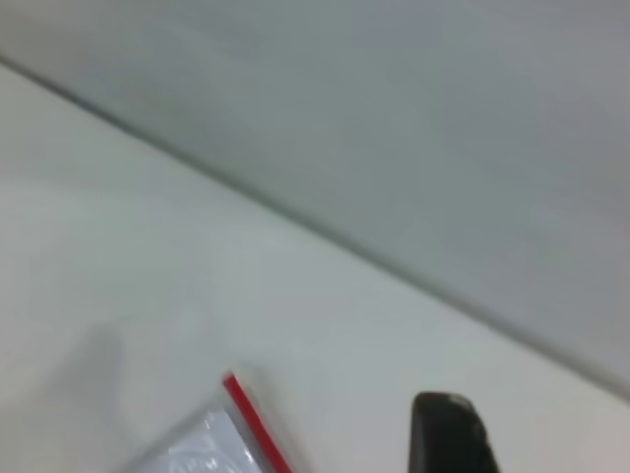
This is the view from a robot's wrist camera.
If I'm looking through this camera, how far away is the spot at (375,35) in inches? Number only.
15.7
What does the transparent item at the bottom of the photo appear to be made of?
Clear plastic
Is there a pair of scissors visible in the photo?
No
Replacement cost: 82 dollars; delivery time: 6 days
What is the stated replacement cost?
82 dollars
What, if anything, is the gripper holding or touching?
Nothing visible
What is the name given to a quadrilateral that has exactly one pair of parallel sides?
A quadrilateral with exactly one pair of parallel sides is called a trapezoid, or a trapezium in British English.
